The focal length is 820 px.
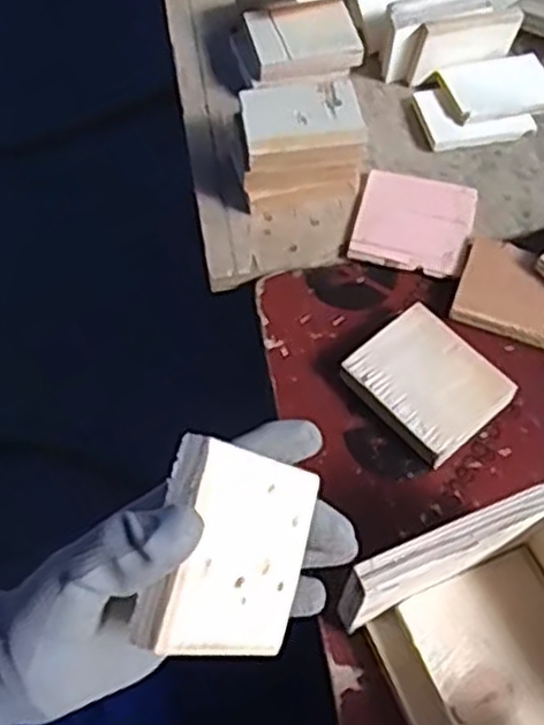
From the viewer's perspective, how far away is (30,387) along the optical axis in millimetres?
1255

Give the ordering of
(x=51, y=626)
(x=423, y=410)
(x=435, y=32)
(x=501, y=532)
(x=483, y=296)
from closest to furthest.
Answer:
(x=51, y=626)
(x=501, y=532)
(x=423, y=410)
(x=483, y=296)
(x=435, y=32)

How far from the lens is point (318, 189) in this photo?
0.64m

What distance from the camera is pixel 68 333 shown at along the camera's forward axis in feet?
4.28

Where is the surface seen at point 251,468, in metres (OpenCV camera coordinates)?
(-0.009, 0.044, 0.356)

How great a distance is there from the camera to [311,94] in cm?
61.9

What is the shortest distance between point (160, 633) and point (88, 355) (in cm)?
99.5

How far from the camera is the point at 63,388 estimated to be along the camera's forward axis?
1246 millimetres

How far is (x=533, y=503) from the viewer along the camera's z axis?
44.5cm

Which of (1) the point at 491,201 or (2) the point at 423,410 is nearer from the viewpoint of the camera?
(2) the point at 423,410

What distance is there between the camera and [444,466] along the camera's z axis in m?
0.55

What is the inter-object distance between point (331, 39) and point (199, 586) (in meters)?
0.51

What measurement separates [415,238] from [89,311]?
80.2 centimetres

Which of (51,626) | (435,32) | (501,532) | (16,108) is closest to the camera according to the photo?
(51,626)

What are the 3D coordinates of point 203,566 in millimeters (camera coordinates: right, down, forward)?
(-28, 80, 336)

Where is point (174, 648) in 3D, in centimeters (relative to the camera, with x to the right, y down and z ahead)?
(-3.8, 11.0, 32.9)

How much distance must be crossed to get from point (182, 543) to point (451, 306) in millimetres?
348

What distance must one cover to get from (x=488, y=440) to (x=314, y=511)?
0.20 m

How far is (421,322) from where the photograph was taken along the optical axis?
57.8cm

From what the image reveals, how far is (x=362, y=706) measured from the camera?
19.05 inches

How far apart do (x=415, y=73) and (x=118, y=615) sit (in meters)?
0.54

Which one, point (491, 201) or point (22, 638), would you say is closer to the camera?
point (22, 638)

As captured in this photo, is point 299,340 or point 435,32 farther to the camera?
point 435,32
